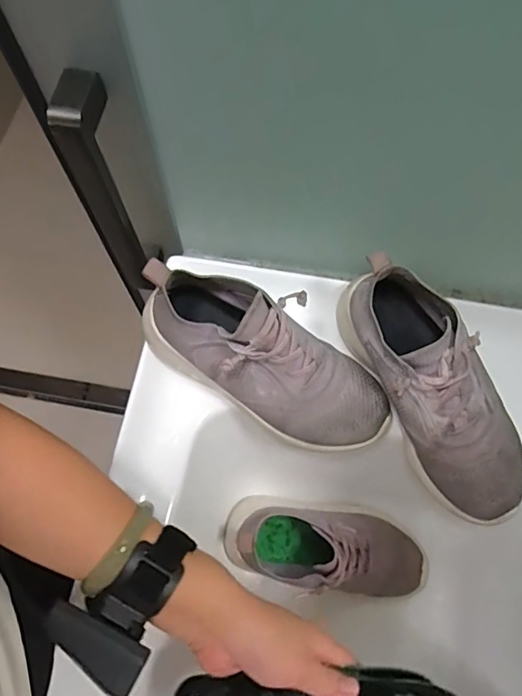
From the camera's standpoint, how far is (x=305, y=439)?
0.402 meters

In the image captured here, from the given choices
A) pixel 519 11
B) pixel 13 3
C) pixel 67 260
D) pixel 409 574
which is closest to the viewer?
pixel 13 3

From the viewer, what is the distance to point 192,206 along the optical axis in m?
0.451

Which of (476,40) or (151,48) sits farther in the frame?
(476,40)

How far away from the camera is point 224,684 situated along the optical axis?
33.9 centimetres

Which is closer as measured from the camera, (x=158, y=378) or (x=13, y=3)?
(x=13, y=3)

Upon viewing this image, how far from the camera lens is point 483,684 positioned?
17.38 inches

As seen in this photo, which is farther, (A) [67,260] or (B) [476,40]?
(A) [67,260]

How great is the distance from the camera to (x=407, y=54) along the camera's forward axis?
384 millimetres

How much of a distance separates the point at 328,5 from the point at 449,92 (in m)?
0.145

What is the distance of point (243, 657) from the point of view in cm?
31.4

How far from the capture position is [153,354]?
43.7 centimetres

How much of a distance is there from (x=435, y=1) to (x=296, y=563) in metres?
0.506

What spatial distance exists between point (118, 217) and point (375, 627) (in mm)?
507

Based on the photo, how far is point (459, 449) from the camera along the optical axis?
1.254 ft

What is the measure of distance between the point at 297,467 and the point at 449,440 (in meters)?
0.183

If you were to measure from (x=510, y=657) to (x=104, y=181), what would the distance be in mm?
547

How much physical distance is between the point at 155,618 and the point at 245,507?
0.189 meters

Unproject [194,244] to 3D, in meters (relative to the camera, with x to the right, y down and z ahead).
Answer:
(-0.066, -0.103, 0.475)

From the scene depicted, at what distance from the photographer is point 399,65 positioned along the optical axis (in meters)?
0.392

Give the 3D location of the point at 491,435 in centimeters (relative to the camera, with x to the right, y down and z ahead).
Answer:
(18.5, 7.1, 38.7)

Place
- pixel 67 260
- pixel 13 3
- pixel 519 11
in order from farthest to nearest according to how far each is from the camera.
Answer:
pixel 67 260
pixel 519 11
pixel 13 3

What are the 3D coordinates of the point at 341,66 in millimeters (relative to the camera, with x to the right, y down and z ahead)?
(63, -222, 379)
